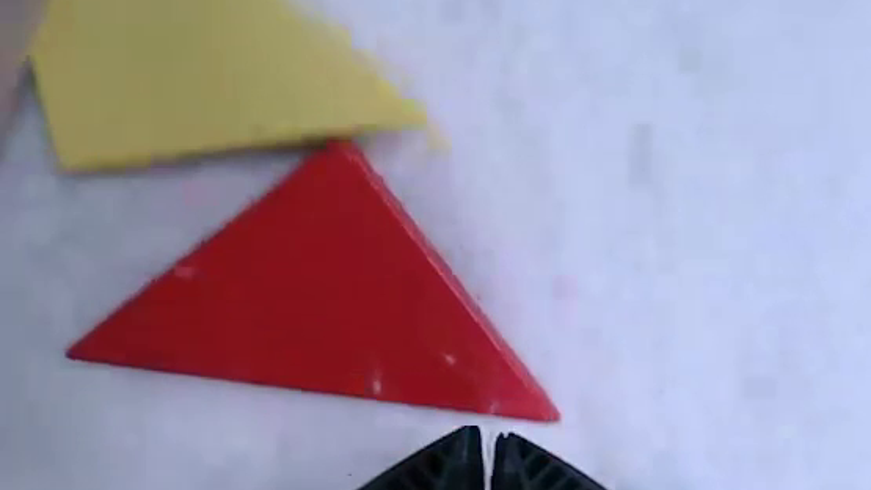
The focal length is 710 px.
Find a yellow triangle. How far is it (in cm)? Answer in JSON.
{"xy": [162, 66], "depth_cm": 12.5}
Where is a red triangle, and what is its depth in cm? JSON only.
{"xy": [319, 294], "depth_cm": 13.5}
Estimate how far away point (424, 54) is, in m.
0.13
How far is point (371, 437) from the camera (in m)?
0.15
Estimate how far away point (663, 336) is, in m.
0.14
